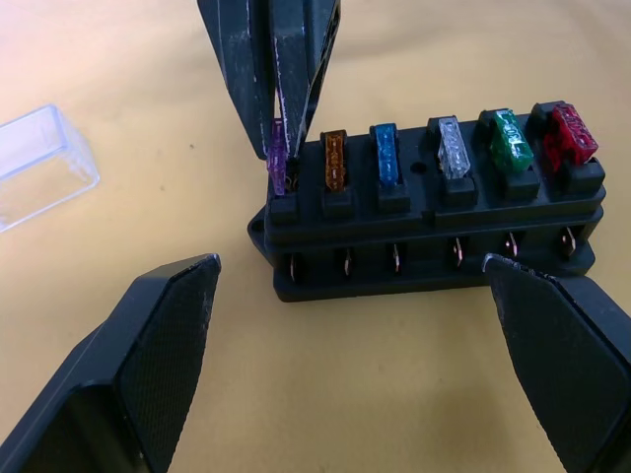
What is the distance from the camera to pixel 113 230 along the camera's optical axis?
0.495ft

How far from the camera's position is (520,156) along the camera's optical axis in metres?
0.097

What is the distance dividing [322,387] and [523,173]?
0.252 feet

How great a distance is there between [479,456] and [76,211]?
0.167 meters

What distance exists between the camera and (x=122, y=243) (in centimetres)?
14.6

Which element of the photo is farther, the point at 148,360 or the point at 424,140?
the point at 424,140

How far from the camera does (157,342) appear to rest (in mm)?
66

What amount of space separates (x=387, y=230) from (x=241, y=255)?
53 millimetres

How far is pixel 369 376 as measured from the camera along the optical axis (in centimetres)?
10.6

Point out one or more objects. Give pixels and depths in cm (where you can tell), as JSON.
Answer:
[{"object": "clear cover", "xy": [38, 163]}, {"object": "purple fuse", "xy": [276, 163], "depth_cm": 9.7}]

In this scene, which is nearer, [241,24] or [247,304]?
[241,24]

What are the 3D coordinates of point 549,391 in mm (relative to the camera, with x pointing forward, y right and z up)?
(74, 45, -29)

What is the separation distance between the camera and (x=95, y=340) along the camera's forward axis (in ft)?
0.201

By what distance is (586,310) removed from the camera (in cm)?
6.6

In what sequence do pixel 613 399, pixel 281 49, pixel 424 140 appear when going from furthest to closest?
pixel 424 140 → pixel 281 49 → pixel 613 399

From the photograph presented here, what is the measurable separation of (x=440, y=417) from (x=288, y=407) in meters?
0.039

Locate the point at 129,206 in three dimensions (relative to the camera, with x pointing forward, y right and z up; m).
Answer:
(0.157, -0.076, 0.013)

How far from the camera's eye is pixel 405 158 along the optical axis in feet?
0.371
